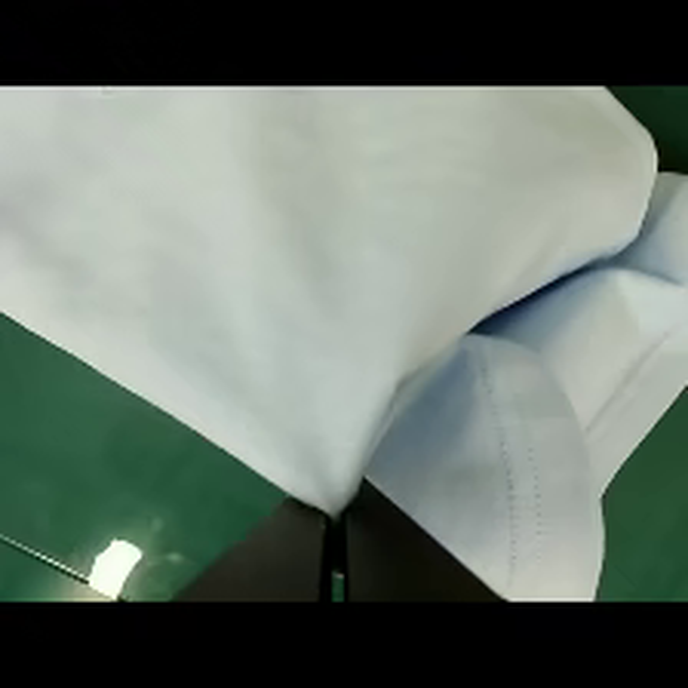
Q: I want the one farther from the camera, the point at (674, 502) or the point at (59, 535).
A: The point at (59, 535) is further.
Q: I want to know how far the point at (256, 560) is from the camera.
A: Around 11.6 cm.
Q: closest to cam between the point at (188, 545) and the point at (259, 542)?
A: The point at (259, 542) is the nearer one.
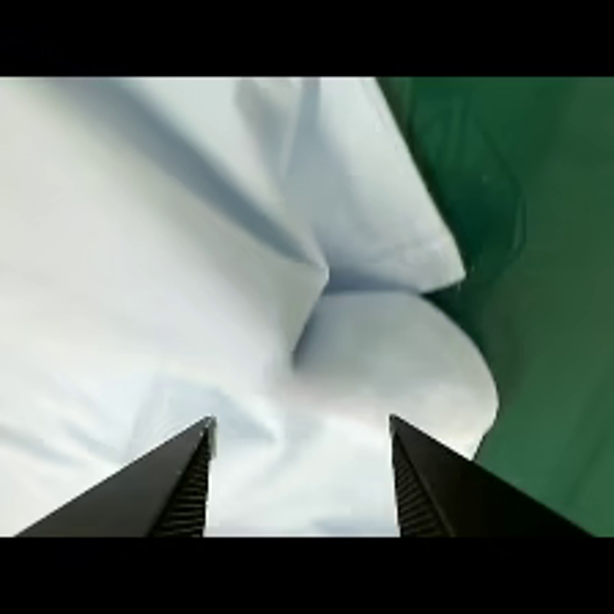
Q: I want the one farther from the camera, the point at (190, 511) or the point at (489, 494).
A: The point at (190, 511) is further.
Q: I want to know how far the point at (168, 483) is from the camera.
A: Around 12.9 cm.
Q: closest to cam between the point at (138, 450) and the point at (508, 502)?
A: The point at (508, 502) is the nearer one.
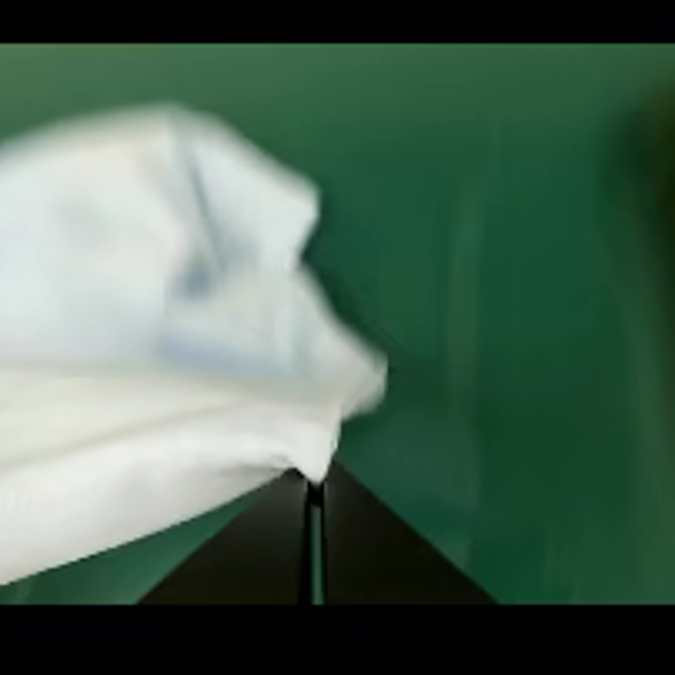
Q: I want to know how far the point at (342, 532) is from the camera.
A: Around 12.9 cm.
